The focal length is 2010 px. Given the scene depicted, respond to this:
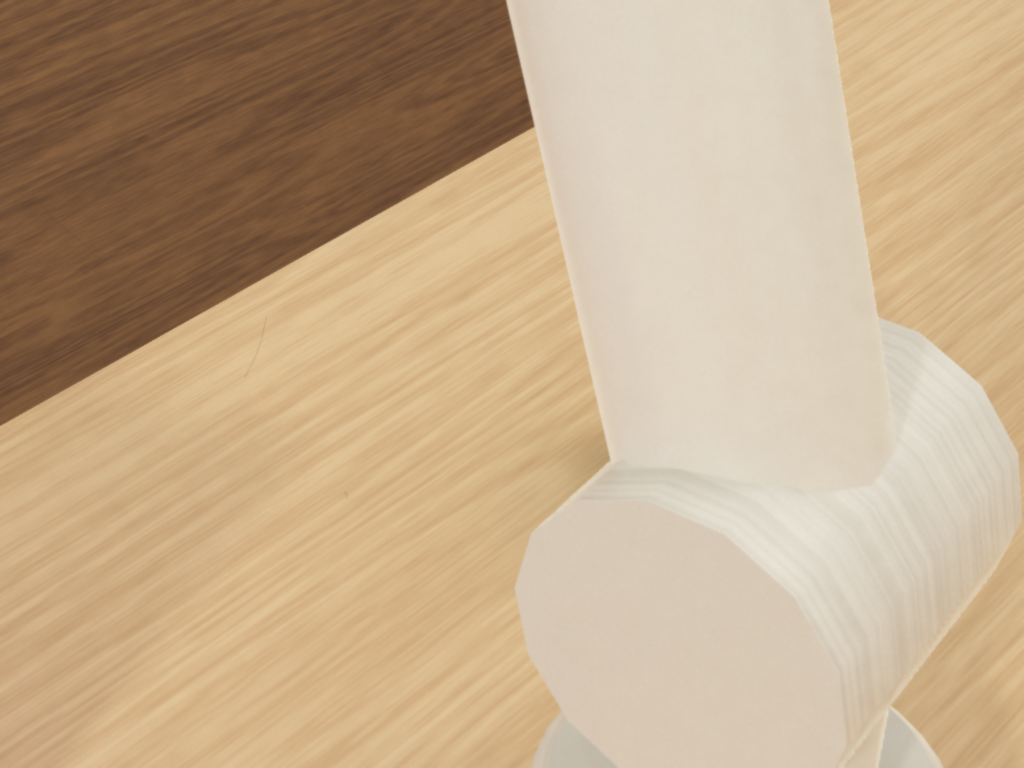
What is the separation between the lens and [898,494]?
0.375m

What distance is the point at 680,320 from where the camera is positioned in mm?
351

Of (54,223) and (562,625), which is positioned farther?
(54,223)

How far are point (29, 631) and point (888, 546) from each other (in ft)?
0.829

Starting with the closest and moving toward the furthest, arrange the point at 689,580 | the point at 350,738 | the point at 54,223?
the point at 689,580, the point at 350,738, the point at 54,223

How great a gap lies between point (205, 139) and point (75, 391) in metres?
0.416

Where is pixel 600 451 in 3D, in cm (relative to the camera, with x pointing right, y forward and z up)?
(2.6, 59.3, -2.0)

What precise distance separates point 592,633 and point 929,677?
165 millimetres

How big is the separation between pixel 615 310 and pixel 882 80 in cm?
46.3

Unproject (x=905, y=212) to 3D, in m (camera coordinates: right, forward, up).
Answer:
(0.139, 0.708, 0.060)

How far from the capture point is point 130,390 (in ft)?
2.009

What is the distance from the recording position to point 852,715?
0.359 metres

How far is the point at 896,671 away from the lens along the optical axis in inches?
14.62

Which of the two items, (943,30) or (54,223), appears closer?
(943,30)

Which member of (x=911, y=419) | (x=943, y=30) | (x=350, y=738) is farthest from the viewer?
(x=943, y=30)

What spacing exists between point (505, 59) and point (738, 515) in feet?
2.798

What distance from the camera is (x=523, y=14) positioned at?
1.121 feet

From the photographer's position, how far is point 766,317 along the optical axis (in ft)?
1.147

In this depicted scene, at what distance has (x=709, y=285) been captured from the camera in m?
0.346

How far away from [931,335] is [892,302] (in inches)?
0.83

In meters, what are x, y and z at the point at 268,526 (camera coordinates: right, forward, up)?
(-0.068, 0.562, -0.040)

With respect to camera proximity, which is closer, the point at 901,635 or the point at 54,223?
the point at 901,635

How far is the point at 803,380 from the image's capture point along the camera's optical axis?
0.356 metres
